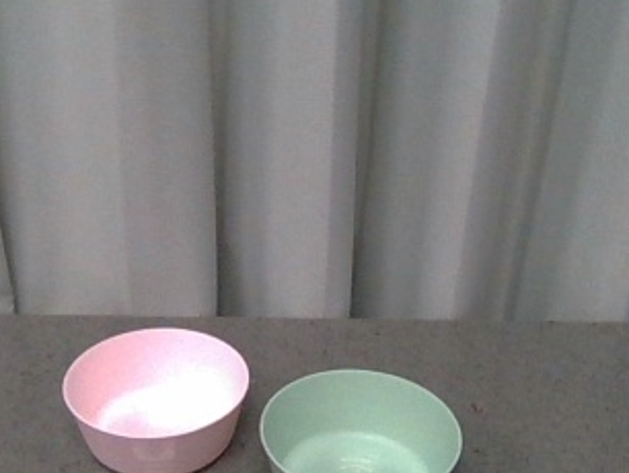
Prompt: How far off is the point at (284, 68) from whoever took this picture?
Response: About 24.1in

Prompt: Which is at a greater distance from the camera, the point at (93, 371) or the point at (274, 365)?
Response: The point at (274, 365)

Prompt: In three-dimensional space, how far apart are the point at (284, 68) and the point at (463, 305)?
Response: About 10.2in

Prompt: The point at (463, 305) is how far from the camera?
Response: About 28.3in

